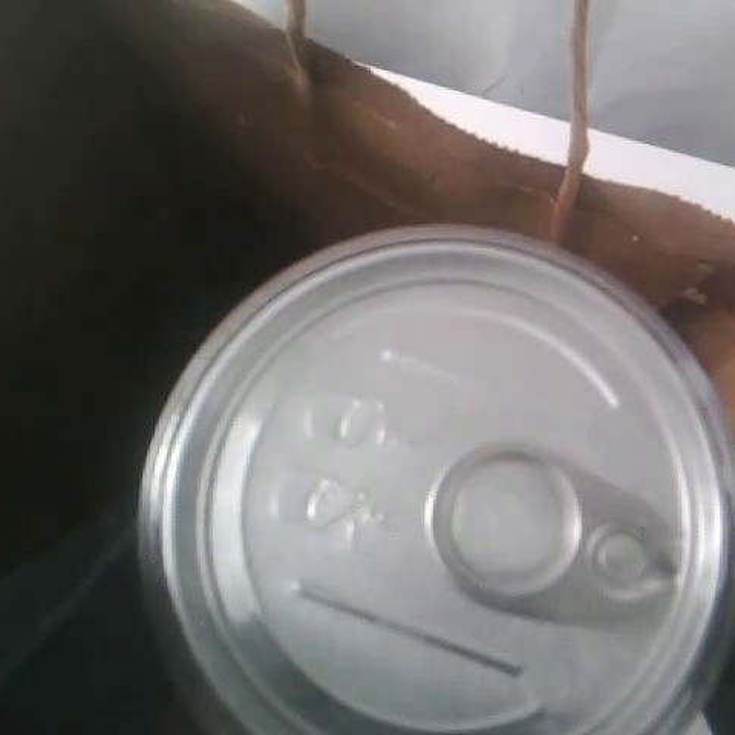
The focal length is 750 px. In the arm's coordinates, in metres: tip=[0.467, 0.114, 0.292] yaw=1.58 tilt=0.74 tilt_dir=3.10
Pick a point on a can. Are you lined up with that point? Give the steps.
Can: at (441, 496)
Spot straight below the gripper: (457, 547)
Offset right in the image ≈ -0.003 m
Offset up in the image ≈ 0.004 m
Image right, in the arm's axes = (cos(yaw), sin(yaw)) = (cos(1.58), sin(1.58)) = (-0.009, 1.000)
Image up, in the arm's axes = (-sin(yaw), cos(yaw)) = (-1.000, -0.009)
Move = offset right * image right + offset up * image up = -0.003 * (-0.009, 1.000) + 0.004 * (-1.000, -0.009) = (-0.004, -0.003) m
Goal = tip + move = (0.467, 0.114) + (-0.004, -0.003) = (0.463, 0.111) m
Distance to move = sqrt((-0.004)^2 + (-0.003)^2) = 0.005 m
Lined up (within 0.02 m)? 0.005 < 0.02, so yes
